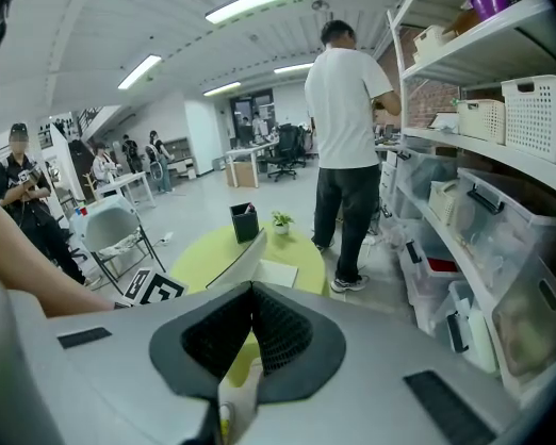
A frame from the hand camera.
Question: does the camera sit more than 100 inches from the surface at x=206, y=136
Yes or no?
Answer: yes

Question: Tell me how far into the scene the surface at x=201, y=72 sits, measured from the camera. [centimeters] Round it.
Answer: 258 centimeters

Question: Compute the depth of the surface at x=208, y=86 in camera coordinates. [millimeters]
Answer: 3329 millimeters

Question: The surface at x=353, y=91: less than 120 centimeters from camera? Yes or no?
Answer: yes

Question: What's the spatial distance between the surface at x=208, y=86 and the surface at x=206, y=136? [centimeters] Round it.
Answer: 149 centimeters

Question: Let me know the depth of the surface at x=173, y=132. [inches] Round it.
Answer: 136 inches

